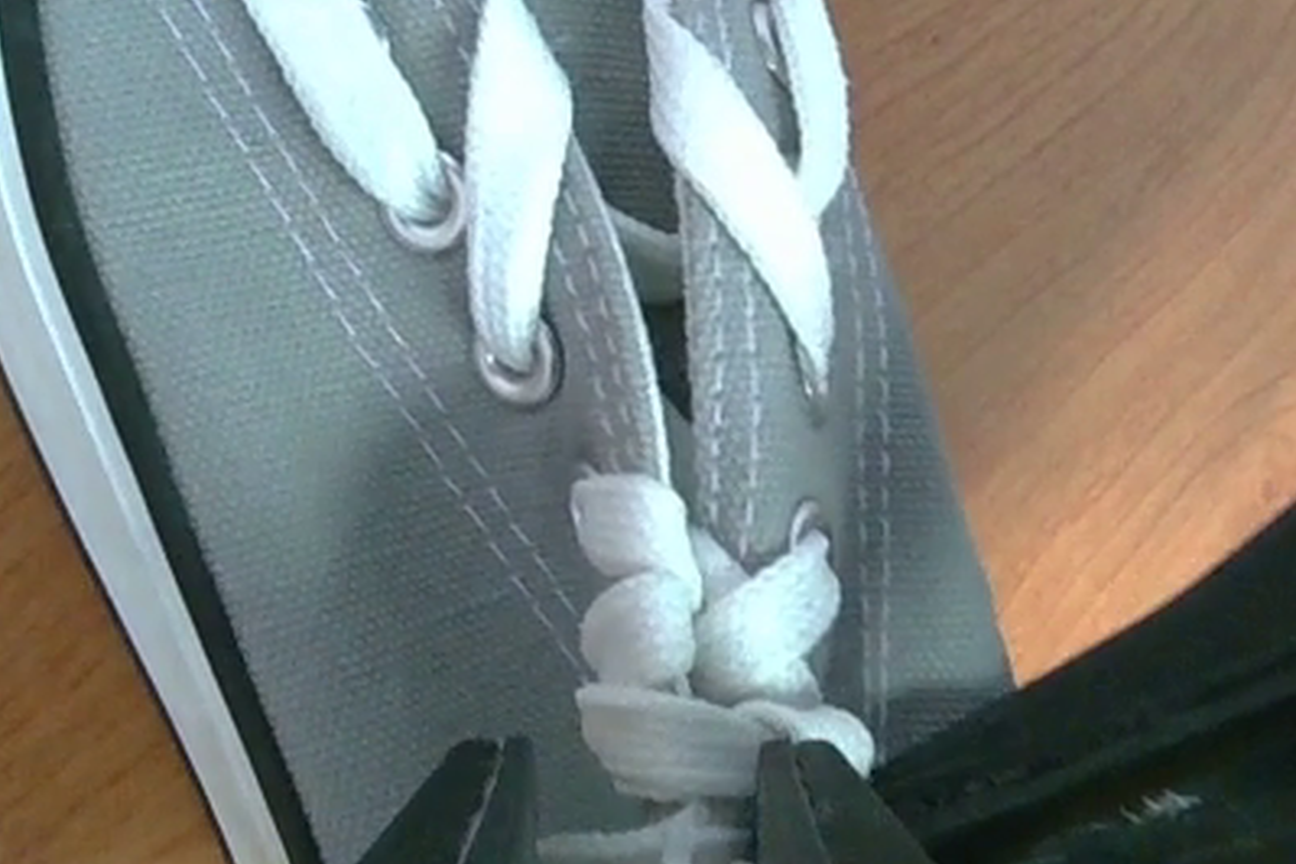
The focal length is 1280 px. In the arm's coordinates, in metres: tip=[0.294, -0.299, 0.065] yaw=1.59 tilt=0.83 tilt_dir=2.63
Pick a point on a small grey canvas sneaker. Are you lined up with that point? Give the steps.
Small grey canvas sneaker: at (375, 86)
Where the gripper would land if lowered straight down: (635, 816)
Error right in the picture ≈ -0.021 m
Error up in the picture ≈ 0.060 m
Picture right, in the arm's axes = (cos(yaw), sin(yaw)) = (cos(1.59), sin(1.59)) = (-0.019, 1.000)
Picture up, in the arm's axes = (-sin(yaw), cos(yaw)) = (-1.000, -0.019)
Move = error right · picture right + error up · picture up = -0.021 · (-0.019, 1.000) + 0.060 · (-1.000, -0.019) = (-0.060, -0.022) m
Target = tip + move = (0.294, -0.299) + (-0.060, -0.022) = (0.234, -0.321) m
Length of the move = √((-0.060)² + (-0.022)²) = 0.064 m
Lined up (within 0.02 m)? 0.064 ≥ 0.02, so no
